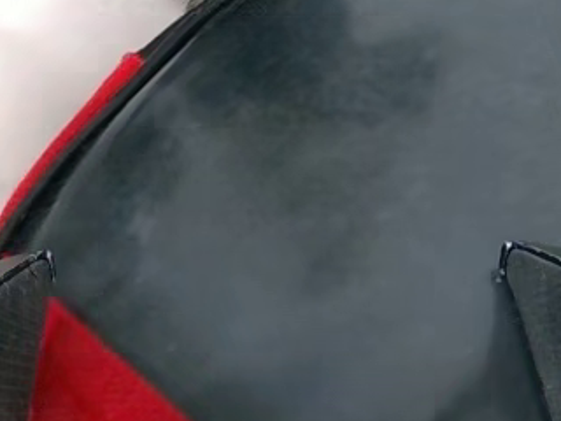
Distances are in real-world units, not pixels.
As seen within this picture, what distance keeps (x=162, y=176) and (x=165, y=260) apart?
0.70 inches

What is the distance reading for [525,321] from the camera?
101 millimetres

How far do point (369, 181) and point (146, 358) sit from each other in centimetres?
4.8

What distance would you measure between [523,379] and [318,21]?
0.077 meters

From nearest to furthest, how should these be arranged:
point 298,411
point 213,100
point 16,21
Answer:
point 298,411 → point 213,100 → point 16,21

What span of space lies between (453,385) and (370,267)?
21mm

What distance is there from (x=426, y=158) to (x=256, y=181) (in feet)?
0.097

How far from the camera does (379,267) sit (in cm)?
11.1

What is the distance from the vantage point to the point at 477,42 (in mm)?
135

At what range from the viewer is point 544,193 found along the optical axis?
0.122 m

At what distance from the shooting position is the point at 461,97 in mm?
129

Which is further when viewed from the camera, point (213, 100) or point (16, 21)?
point (16, 21)

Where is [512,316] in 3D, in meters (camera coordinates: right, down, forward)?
(0.034, 0.016, 0.107)

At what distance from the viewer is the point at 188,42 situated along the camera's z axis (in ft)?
0.455

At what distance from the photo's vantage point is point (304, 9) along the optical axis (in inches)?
5.58

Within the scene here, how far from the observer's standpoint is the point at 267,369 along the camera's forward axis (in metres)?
0.101

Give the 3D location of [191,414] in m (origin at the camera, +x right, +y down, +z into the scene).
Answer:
(-0.013, 0.029, 0.098)

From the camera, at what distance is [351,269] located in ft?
0.365

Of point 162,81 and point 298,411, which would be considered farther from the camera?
point 162,81

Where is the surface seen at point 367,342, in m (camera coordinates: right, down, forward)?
(0.013, 0.020, 0.104)

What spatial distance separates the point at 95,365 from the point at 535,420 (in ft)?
0.214

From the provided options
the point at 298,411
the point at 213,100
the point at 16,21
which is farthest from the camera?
the point at 16,21

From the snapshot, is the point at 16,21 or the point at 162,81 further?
the point at 16,21
